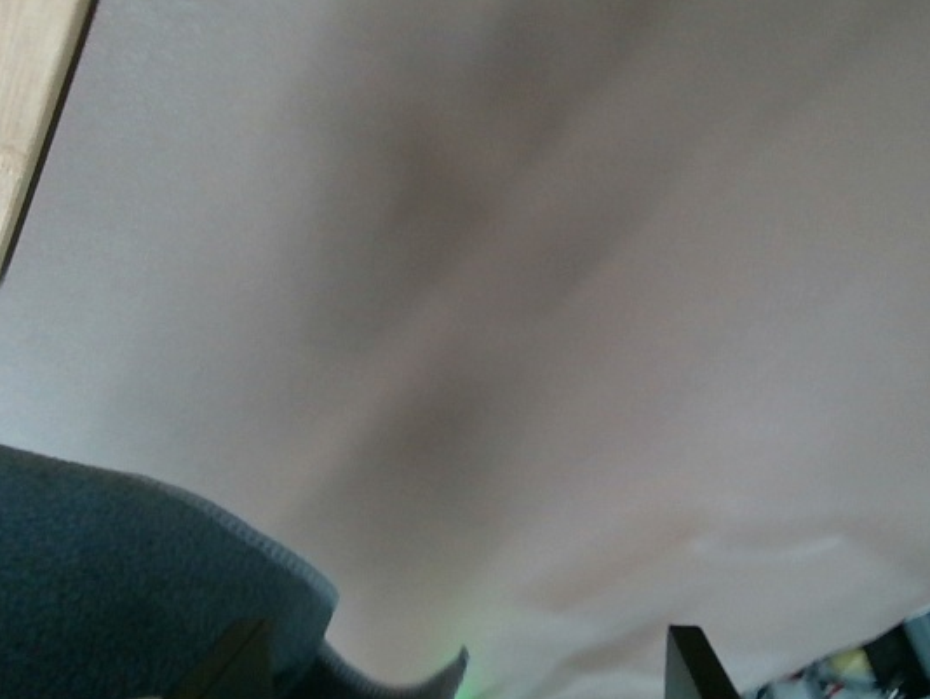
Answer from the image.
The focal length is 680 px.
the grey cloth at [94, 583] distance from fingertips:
89 mm
